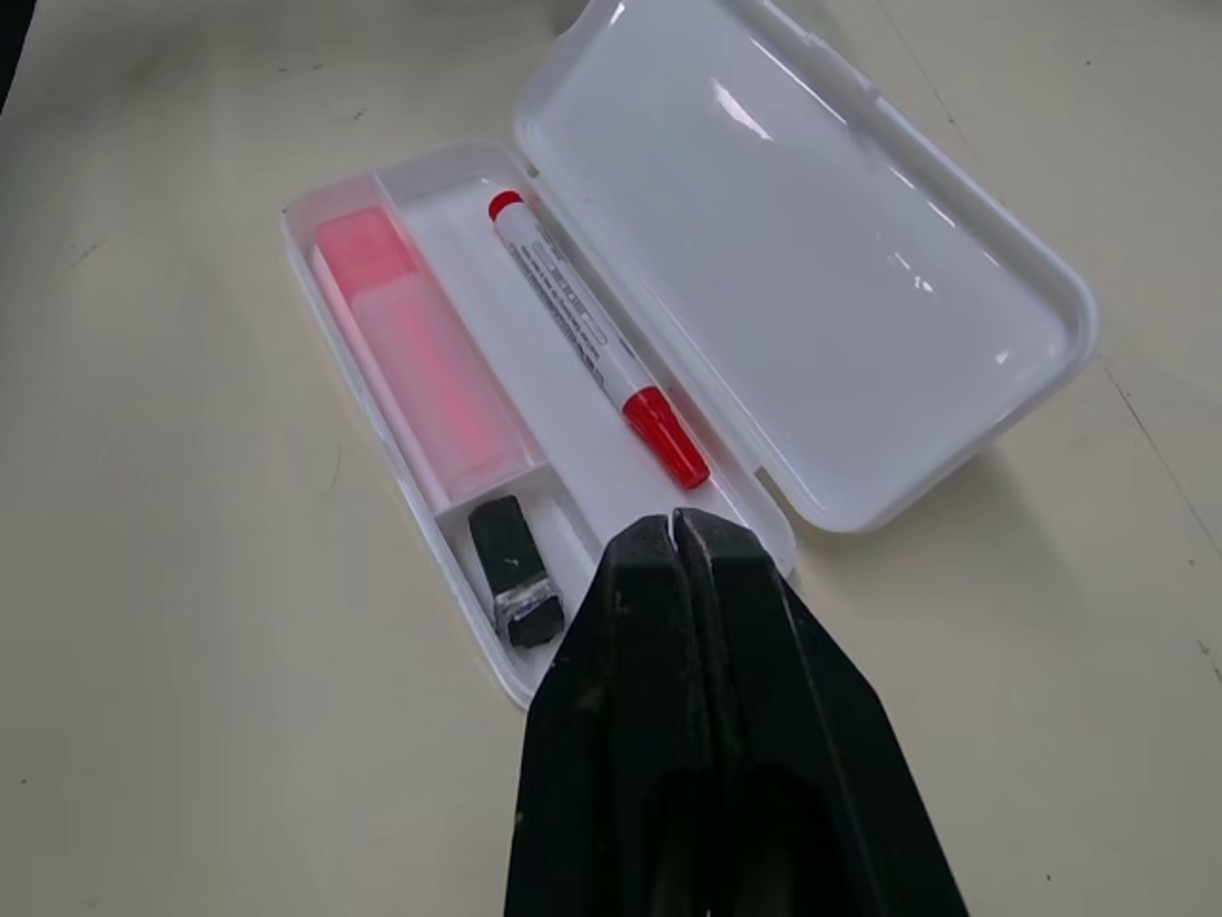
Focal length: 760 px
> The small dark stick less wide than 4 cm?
yes
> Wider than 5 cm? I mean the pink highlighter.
no
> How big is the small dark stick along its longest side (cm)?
Tip to tip, the small dark stick measures about 4.0 cm.
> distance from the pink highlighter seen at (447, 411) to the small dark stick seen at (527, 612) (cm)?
The distance from the pink highlighter seen at (447, 411) to the small dark stick seen at (527, 612) is 6.7 cm.
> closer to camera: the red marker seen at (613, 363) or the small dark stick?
Of the two, the red marker seen at (613, 363) and the small dark stick, the one nearest the camera is the small dark stick.
